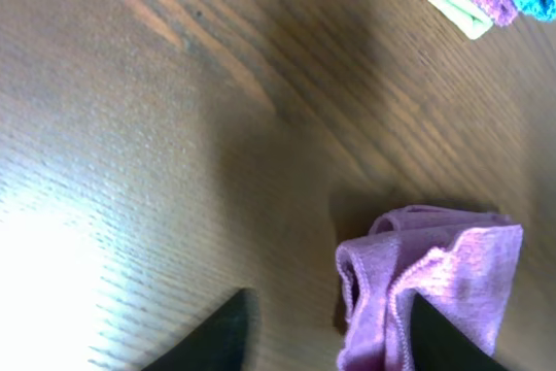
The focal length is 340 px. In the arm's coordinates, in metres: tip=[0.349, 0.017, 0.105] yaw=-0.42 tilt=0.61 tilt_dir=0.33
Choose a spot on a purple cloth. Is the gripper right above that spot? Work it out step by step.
Purple cloth: at (440, 253)
Spot straight below the gripper: (233, 232)
Gap right in the image ≈ 0.103 m
Gap up in the image ≈ -0.009 m
Image right, in the arm's axes = (cos(yaw), sin(yaw)) = (cos(-0.42), sin(-0.42)) = (0.913, -0.408)
Image up, in the arm's axes = (-sin(yaw), cos(yaw)) = (0.408, 0.913)
Move = gap right × image right + gap up × image up = 0.103 × (0.913, -0.408) + (-0.009) × (0.408, 0.913) = (0.090, -0.050) m
New position = tip + move = (0.349, 0.017) + (0.090, -0.050) = (0.439, -0.033) m
Distance to move = √(0.090² + (-0.050)²) = 0.103 m
Lined up (within 0.02 m)? 0.103 ≥ 0.02, so no
